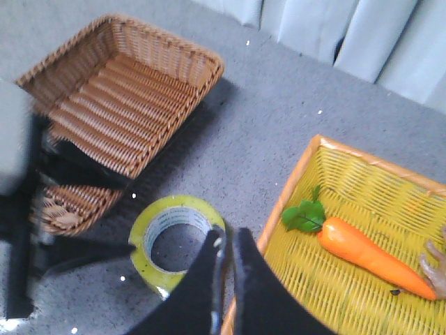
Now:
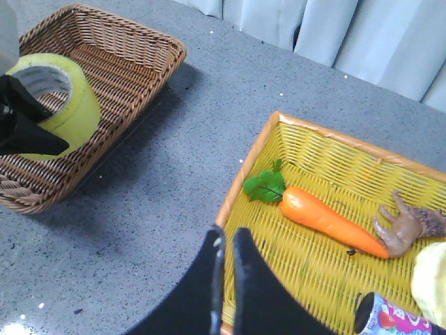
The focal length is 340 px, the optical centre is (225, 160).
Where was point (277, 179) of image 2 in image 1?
[317, 208]
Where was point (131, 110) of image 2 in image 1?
[167, 129]
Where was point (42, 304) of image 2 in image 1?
[75, 329]
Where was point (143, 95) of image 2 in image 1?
[180, 114]
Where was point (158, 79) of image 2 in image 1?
[195, 97]
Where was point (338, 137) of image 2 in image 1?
[384, 165]
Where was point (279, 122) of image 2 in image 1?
[319, 146]
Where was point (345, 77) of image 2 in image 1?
[389, 94]
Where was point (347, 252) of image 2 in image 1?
[390, 292]
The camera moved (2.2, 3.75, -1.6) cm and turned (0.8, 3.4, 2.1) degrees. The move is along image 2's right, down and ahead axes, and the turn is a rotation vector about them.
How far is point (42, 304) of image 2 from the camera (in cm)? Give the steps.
In image 1: (75, 329)
Lens distortion: small
With the camera's turn undone = (75, 329) rotated by (-0.8, -3.4, -2.1) degrees = (56, 346)
Disparity in y = 346 - 304 = 42 px
Pixels from centre = 346 - 160 = 186 px
Depth = (focal length * move down - pixels from centre * move ahead) / disparity = (340 * 3.75 - 186 * (-1.6)) / 42 = (1275 - (-297.6)) / 42 = 1572.6 / 42 = 37.4 cm
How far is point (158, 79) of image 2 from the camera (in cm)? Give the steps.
In image 1: (195, 97)
Lens distortion: small
With the camera's turn undone = (195, 97) rotated by (-0.8, -3.4, -2.1) degrees = (172, 103)
Disparity in y = 103 - 79 = 24 px
Pixels from centre = 103 - 160 = -57 px
Depth = (focal length * move down - pixels from centre * move ahead) / disparity = (340 * 3.75 - (-57) * (-1.6)) / 24 = (1275 - 91.2) / 24 = 1183.8 / 24 = 49.3 cm
